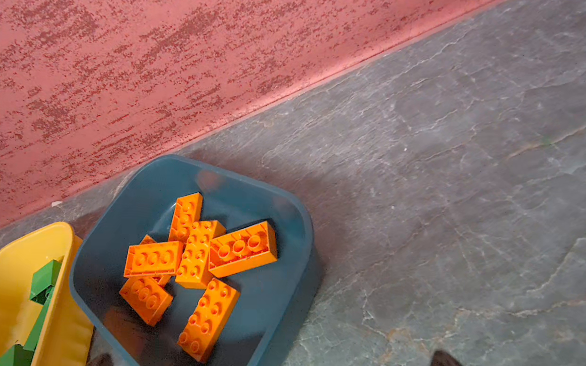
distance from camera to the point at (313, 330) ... 25.7 cm.
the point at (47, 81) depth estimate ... 38.7 cm.
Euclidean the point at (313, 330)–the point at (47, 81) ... 42.8 cm.
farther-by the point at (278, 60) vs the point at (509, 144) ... 13.7 cm.
